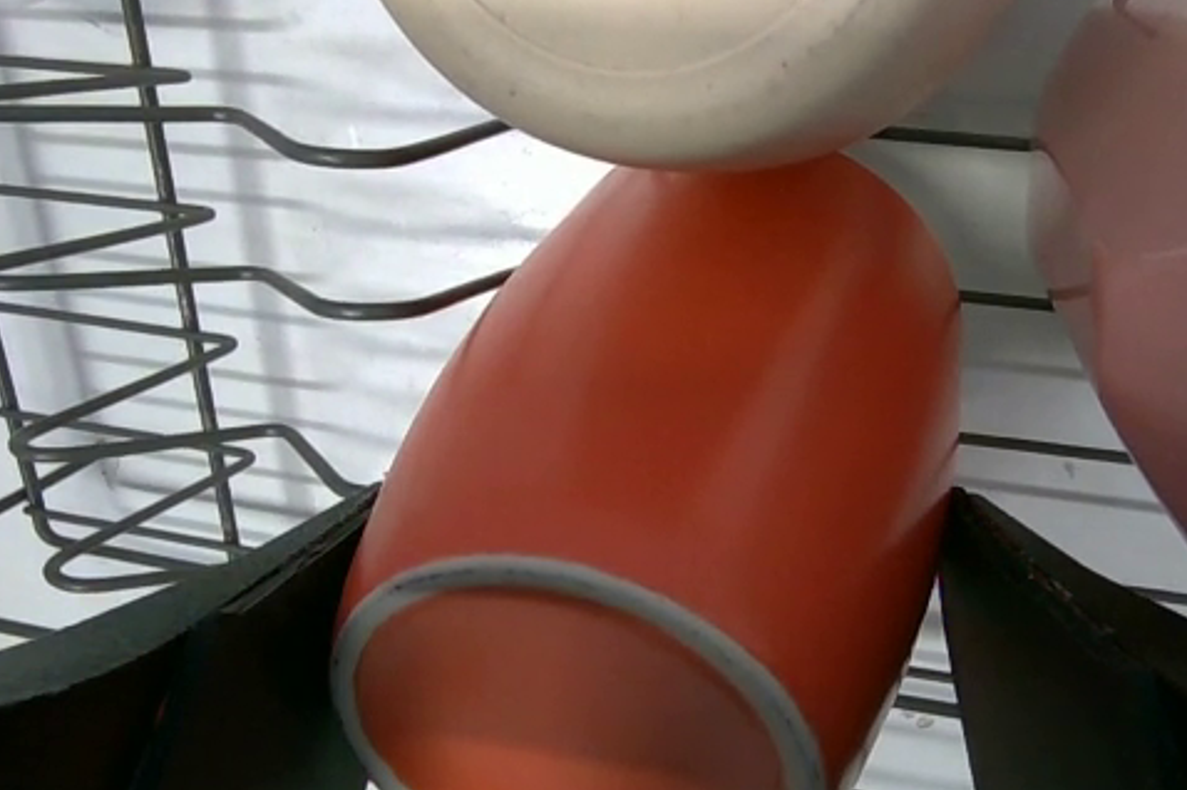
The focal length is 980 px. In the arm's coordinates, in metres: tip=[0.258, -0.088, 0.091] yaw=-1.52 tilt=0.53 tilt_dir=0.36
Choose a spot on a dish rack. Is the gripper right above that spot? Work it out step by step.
Dish rack: pixel (83, 100)
Spot straight below the gripper: (677, 509)
Error right in the picture ~ -0.173 m
Error up in the picture ~ 0.050 m
Picture right, in the arm's axes = (cos(yaw), sin(yaw)) = (cos(-1.52), sin(-1.52)) = (0.051, -0.999)
Picture up, in the arm's axes = (-sin(yaw), cos(yaw)) = (0.999, 0.051)
Move = error right * picture right + error up * picture up = -0.173 * (0.051, -0.999) + 0.050 * (0.999, 0.051) = (0.041, 0.175) m
Target = tip + move = (0.258, -0.088) + (0.041, 0.175) = (0.299, 0.087) m
Distance to move = sqrt(0.041**2 + 0.175**2) = 0.180 m
Lined up (within 0.02 m)? 0.180 >= 0.02, so no
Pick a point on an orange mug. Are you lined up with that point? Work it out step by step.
Orange mug: pixel (639, 585)
Spot straight below the gripper: (677, 509)
Error right in the picture ~ 0.010 m (measured parallel to the ground, though from here the point appears left of the landing spot)
Error up in the picture ~ 0.026 m (measured parallel to the ground, though from here the point appears below the landing spot)
Picture right, in the arm's axes = (cos(yaw), sin(yaw)) = (cos(-1.52), sin(-1.52)) = (0.051, -0.999)
Picture up, in the arm's axes = (-sin(yaw), cos(yaw)) = (0.999, 0.051)
Move = error right * picture right + error up * picture up = 0.010 * (0.051, -0.999) + 0.026 * (0.999, 0.051) = (0.026, -0.009) m
Target = tip + move = (0.258, -0.088) + (0.026, -0.009) = (0.284, -0.097) m
Distance to move = sqrt(0.026**2 + (-0.009)**2) = 0.028 m
Lined up (within 0.02 m)? 0.028 >= 0.02, so no
